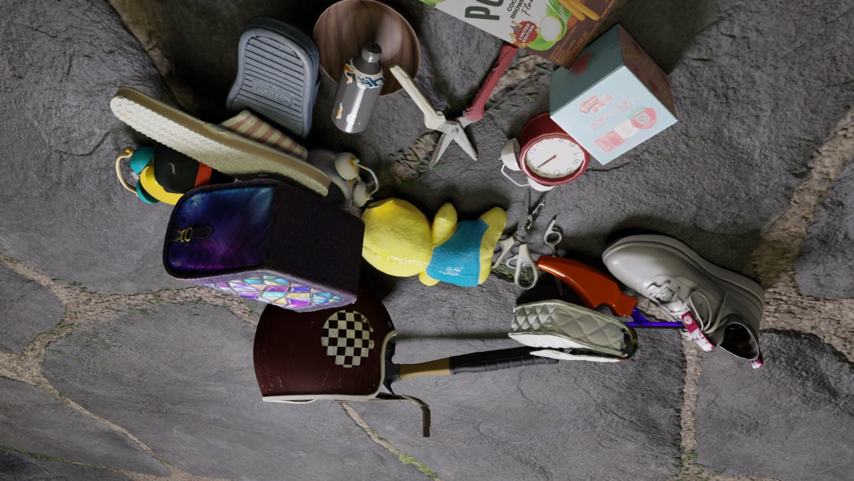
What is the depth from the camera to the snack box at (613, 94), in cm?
65.1
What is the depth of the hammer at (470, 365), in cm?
110.8
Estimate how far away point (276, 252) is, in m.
0.755
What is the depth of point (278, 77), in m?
0.643
